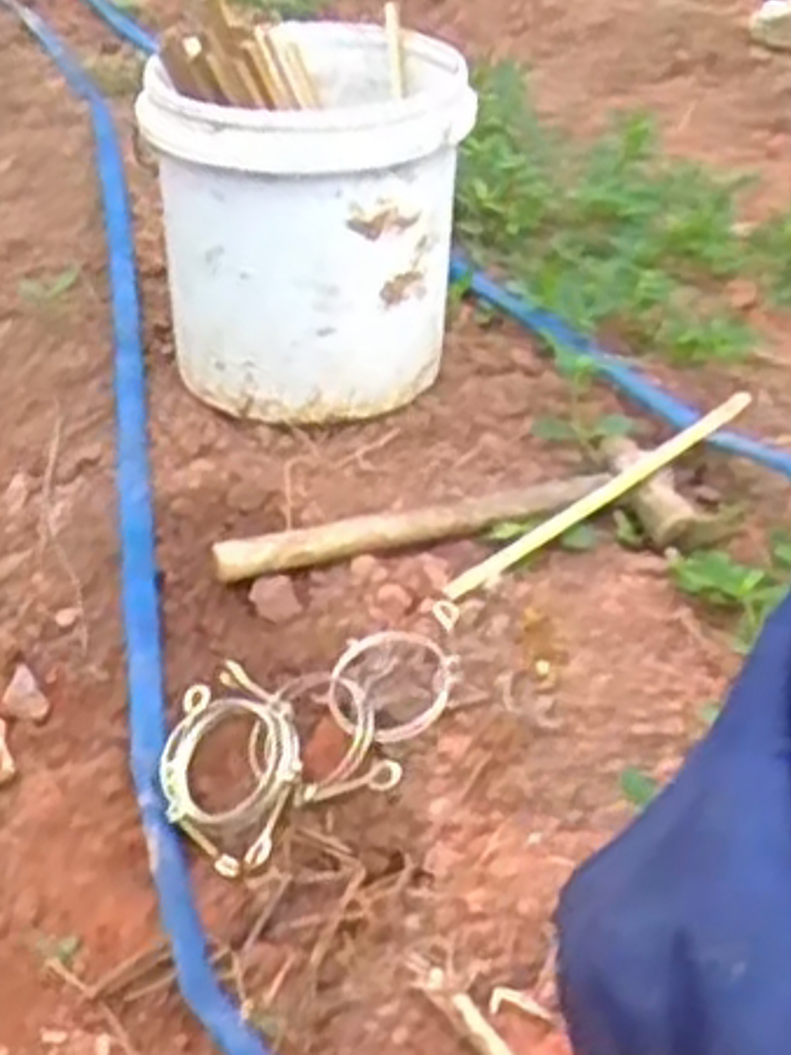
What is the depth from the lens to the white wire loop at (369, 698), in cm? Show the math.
Opposite edges: (327, 682), (458, 682)
Physical size parallel to the image plane ≈ 8.3 cm
Size in pixels = 458 - 327 = 131 px
Focal length ≈ 1490 px
Distance = focal length · physical size / size in pixels = 1490 · 8.3 / 131 = 94.4 cm
